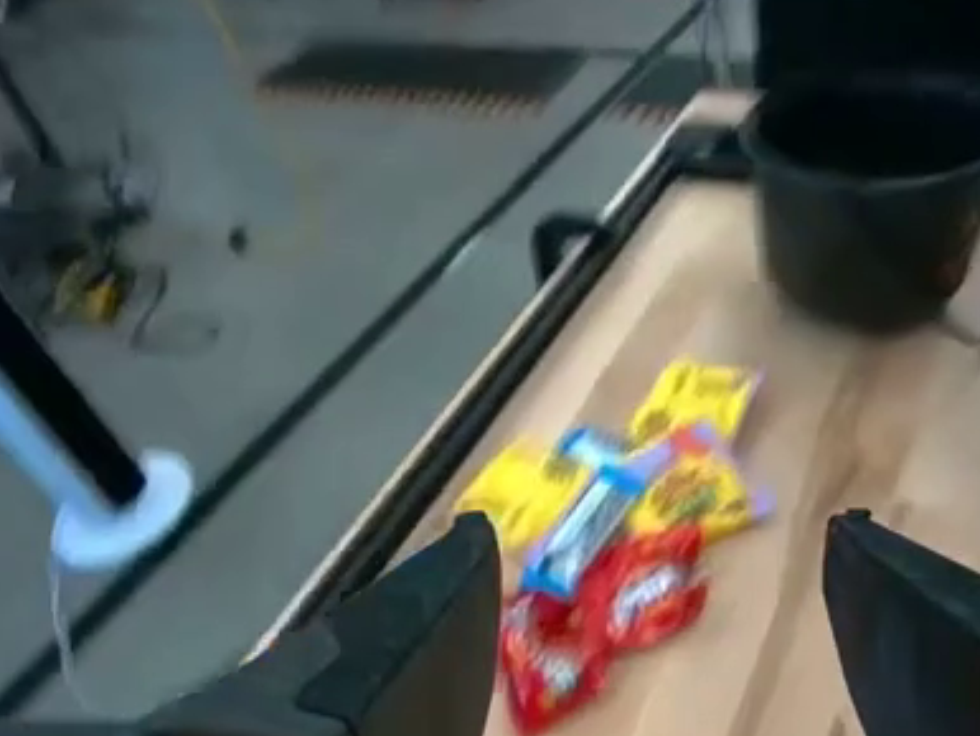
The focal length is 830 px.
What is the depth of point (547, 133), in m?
2.772
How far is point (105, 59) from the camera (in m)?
3.997
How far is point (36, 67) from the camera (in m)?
4.006
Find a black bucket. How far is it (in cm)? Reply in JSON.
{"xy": [874, 148], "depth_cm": 62.1}
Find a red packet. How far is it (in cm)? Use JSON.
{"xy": [643, 592], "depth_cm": 45.0}
